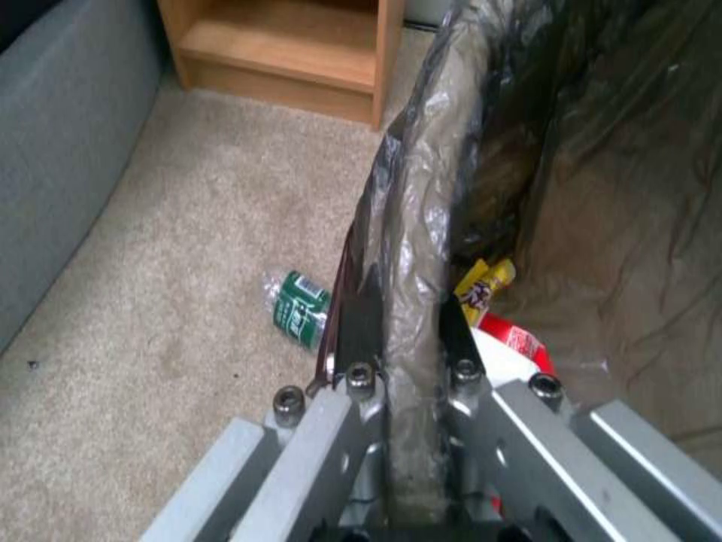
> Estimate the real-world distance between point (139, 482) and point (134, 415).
Approx. 5.8 cm
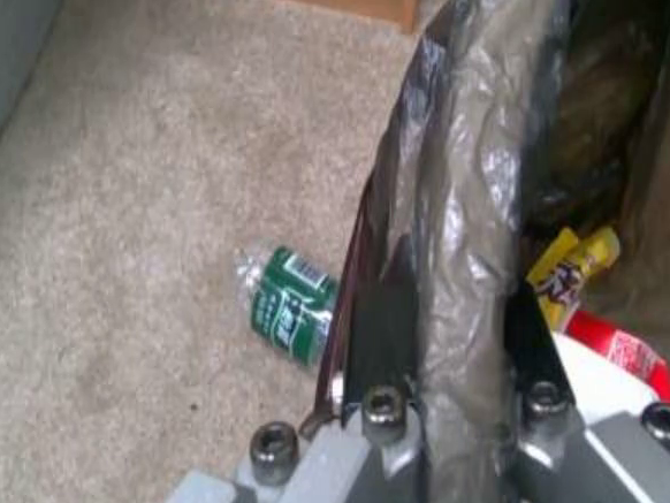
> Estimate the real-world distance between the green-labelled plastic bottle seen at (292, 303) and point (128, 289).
Approx. 15.4 cm
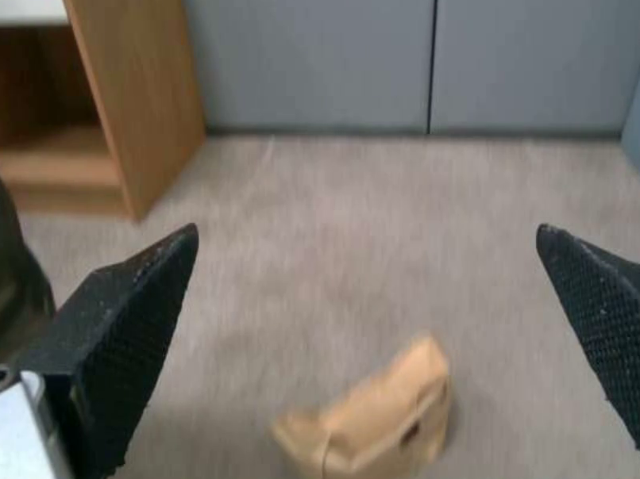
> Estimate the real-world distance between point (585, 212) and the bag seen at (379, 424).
Approx. 48.0 cm
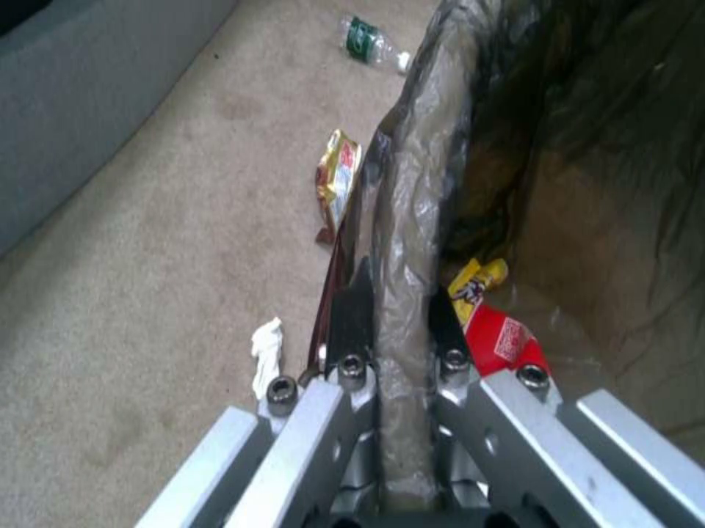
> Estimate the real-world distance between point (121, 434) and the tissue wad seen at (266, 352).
Approx. 17.9 cm
